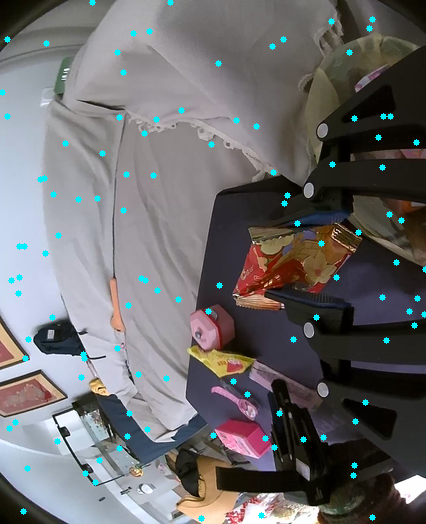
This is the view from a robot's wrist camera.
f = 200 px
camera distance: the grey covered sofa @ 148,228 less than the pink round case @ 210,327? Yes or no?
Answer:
No
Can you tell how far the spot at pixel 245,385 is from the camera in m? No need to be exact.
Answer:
0.29 m
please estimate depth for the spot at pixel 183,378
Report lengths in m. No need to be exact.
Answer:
0.58 m
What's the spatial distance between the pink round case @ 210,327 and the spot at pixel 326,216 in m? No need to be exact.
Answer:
0.22 m
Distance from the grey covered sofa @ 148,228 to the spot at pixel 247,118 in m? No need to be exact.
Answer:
0.37 m
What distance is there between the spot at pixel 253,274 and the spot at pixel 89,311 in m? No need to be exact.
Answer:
1.05 m
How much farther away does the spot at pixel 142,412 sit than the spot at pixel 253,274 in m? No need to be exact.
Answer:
1.33 m
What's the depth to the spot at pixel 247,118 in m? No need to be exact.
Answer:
0.14 m
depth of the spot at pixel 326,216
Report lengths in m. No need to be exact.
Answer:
0.07 m
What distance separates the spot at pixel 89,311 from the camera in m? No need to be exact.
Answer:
0.87 m
